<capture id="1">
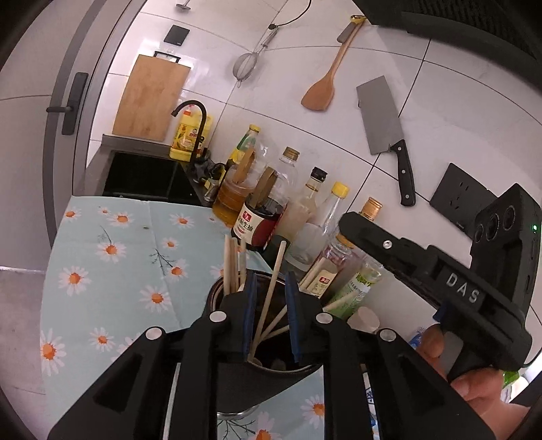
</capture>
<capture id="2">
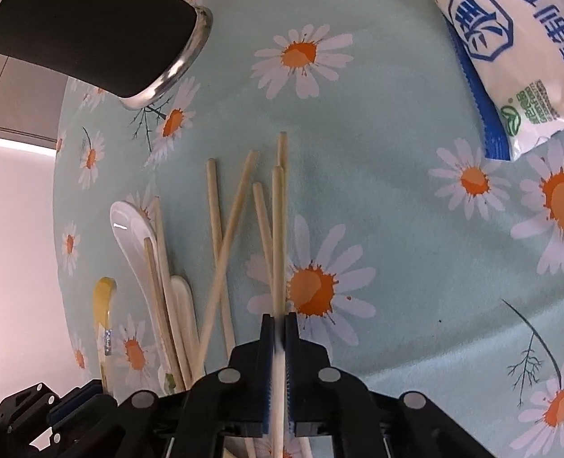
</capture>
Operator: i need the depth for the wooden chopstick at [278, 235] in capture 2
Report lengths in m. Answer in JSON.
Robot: {"estimate_m": 0.130}
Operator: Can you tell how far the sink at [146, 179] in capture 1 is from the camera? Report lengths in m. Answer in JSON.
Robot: {"estimate_m": 0.788}
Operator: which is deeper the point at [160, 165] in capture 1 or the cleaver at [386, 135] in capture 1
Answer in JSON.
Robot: {"estimate": "point at [160, 165] in capture 1"}
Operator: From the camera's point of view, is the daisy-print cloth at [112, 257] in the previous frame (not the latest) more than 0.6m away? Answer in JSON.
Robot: {"estimate": false}
